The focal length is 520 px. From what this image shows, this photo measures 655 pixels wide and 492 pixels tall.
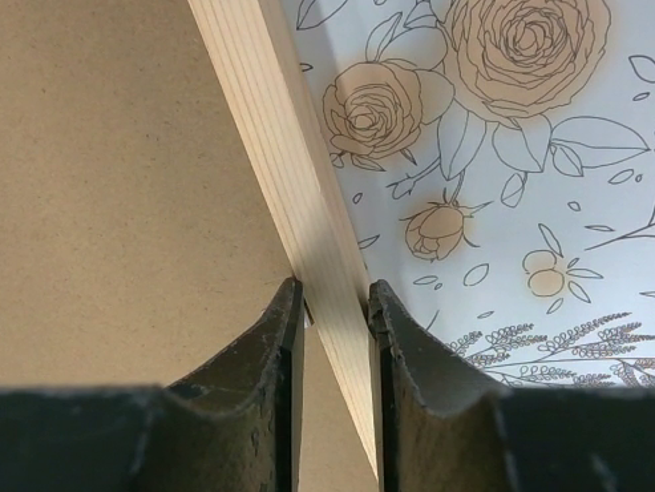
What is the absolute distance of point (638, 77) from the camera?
0.408 ft

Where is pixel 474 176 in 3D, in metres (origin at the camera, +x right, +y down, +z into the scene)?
(0.041, -0.019, 0.142)

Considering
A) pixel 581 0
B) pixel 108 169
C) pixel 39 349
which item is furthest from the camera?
pixel 39 349

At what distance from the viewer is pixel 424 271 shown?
159mm

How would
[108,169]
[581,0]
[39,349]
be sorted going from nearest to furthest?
[581,0] → [108,169] → [39,349]

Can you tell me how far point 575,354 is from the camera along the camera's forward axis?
0.552 feet

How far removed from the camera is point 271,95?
0.413 ft

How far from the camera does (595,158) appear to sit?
136 millimetres

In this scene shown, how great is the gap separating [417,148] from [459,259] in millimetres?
38

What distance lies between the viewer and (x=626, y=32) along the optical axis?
12.0 centimetres

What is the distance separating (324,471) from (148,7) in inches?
6.93

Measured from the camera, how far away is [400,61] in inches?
5.09

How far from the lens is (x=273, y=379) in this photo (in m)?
0.09

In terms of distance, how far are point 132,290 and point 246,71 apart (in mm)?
88

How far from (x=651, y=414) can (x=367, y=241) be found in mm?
124

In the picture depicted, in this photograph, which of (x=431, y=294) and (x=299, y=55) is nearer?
(x=299, y=55)

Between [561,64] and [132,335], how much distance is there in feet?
0.52

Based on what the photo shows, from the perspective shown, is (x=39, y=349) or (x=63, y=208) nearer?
(x=63, y=208)

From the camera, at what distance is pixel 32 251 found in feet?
0.56

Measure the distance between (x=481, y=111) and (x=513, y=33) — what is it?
0.065 ft

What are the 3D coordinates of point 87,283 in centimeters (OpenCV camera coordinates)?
(-8.0, 1.3, 17.6)

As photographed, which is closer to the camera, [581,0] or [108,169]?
[581,0]

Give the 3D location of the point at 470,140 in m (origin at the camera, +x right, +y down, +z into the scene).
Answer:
(0.038, -0.028, 0.137)
